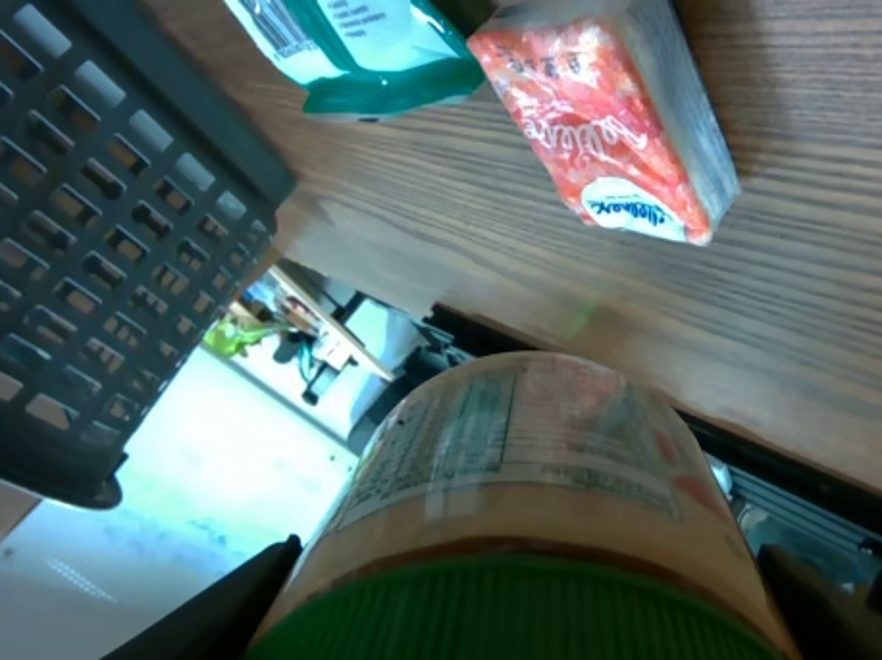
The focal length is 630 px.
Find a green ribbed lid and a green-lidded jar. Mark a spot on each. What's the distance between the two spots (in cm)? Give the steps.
Green ribbed lid: pixel (480, 624), depth ~ 5.8 cm
Green-lidded jar: pixel (526, 560), depth ~ 6.4 cm
Offset in the image plane ~ 0.6 cm
Depth offset = 6.4 - 5.8 = 0.6 cm
Distance = sqrt(offset in the image plane**2 + depth offset**2) = sqrt(0.6**2 + 0.6**2) = 0.8 cm
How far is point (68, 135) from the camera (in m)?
0.379
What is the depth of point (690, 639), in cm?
6.1
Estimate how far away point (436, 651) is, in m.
0.057
